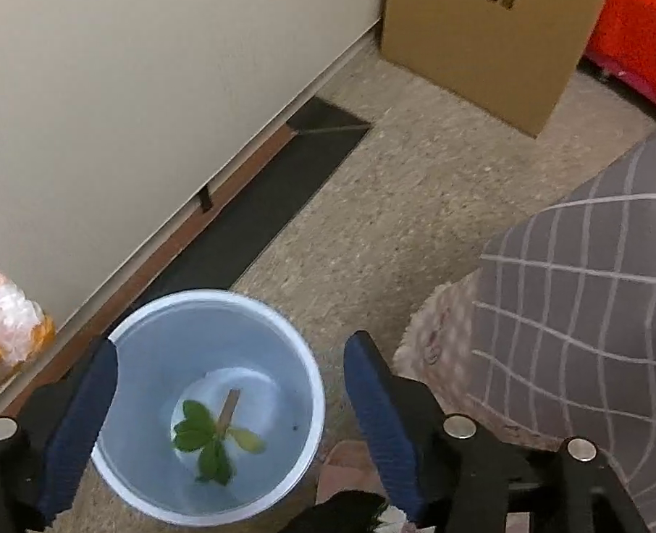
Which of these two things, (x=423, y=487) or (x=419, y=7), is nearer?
(x=423, y=487)

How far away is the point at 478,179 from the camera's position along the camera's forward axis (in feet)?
2.869

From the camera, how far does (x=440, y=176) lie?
87.2 centimetres

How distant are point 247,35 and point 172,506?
63.1 cm

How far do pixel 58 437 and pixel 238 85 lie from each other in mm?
679

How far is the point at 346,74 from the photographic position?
3.229ft

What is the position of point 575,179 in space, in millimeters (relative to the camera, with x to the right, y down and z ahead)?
(572, -176, 893)

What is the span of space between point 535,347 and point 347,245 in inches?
21.46

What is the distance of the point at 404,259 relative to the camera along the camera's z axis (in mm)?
789

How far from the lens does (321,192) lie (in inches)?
33.19

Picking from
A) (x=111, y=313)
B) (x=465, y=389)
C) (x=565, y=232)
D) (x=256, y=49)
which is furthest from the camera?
(x=111, y=313)

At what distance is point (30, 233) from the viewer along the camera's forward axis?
0.456 metres

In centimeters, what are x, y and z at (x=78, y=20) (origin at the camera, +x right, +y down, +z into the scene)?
(-24.0, -24.8, 34.7)

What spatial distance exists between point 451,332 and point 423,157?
556mm

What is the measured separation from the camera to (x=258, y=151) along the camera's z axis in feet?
2.771

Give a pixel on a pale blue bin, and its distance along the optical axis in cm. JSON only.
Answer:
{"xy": [305, 368], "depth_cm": 43.7}

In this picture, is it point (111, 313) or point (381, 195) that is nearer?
point (111, 313)

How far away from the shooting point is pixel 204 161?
705 mm
